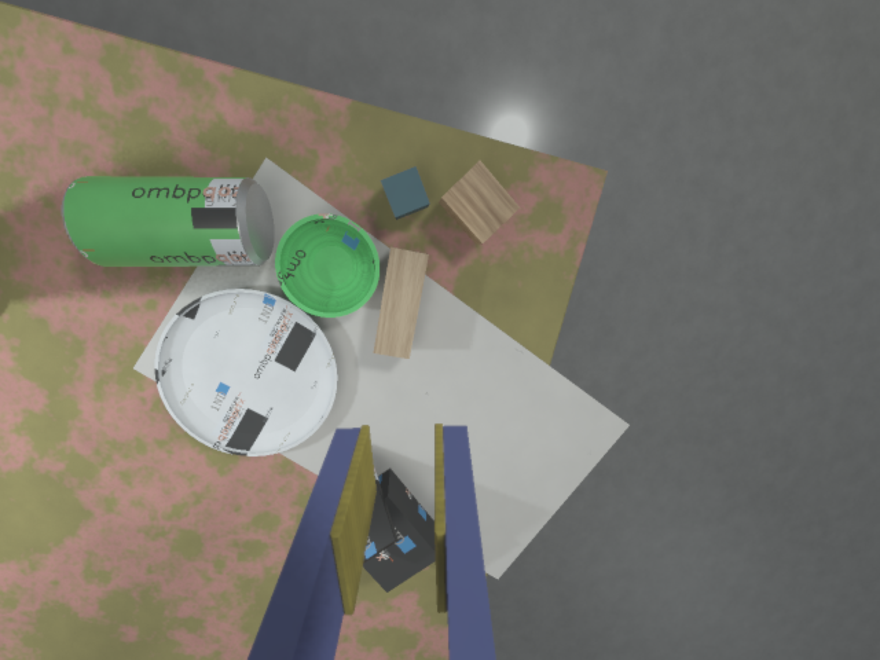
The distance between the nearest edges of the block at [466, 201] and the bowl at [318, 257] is 7 centimetres.
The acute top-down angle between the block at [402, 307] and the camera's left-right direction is 79°.
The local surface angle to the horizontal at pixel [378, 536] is 54°.
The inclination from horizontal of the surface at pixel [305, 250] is 38°.
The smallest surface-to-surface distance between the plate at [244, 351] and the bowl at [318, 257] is 1 centimetre.
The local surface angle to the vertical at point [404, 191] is 90°.
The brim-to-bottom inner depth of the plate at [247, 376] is 1 centimetre.
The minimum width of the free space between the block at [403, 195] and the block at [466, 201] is 1 centimetre.
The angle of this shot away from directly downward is 13°.
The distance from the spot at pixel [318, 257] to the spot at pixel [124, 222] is 13 centimetres.
